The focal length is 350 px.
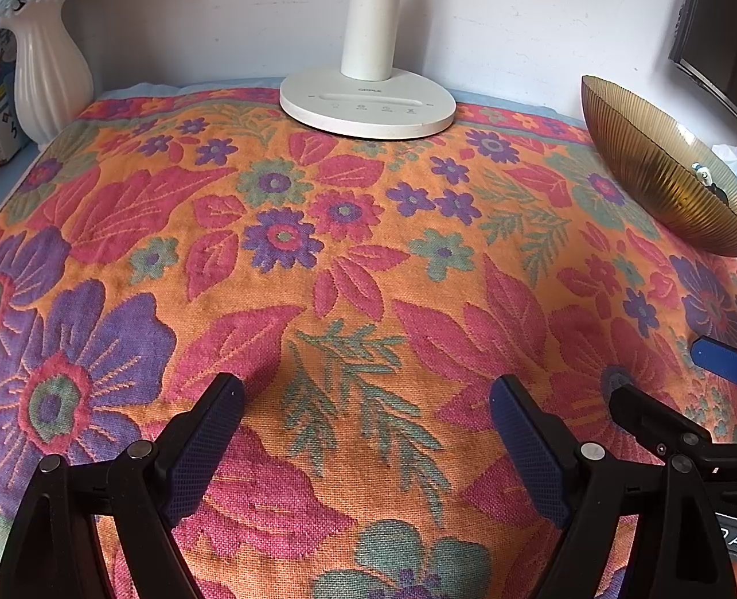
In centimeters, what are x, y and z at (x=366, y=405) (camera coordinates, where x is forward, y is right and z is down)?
(12.3, -0.1, 3.8)

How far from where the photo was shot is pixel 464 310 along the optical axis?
0.153 meters

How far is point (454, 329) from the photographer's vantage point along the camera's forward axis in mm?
147

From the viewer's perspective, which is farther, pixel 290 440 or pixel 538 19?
pixel 538 19

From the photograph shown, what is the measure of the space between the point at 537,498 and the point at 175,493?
0.290 ft

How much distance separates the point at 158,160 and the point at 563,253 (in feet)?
0.884

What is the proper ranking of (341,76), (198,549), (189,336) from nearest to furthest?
(198,549)
(189,336)
(341,76)

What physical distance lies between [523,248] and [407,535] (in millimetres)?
157

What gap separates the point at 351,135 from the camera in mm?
237

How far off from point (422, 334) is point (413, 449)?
48mm

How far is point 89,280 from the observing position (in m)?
0.133

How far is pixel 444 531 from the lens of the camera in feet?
0.318

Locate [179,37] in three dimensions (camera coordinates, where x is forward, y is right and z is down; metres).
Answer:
(0.279, -0.220, -0.301)

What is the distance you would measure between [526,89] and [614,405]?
415 millimetres

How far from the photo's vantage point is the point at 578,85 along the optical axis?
353 millimetres

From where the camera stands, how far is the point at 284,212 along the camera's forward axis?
18.0 centimetres

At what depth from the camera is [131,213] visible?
0.542 ft

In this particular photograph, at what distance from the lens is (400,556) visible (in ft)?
0.297

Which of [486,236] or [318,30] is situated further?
[318,30]

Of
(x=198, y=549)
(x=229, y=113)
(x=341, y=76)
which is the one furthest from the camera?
(x=341, y=76)

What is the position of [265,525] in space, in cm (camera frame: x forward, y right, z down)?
(9.2, -3.2, 7.2)

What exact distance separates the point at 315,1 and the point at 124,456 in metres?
0.413

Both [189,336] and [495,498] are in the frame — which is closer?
[495,498]
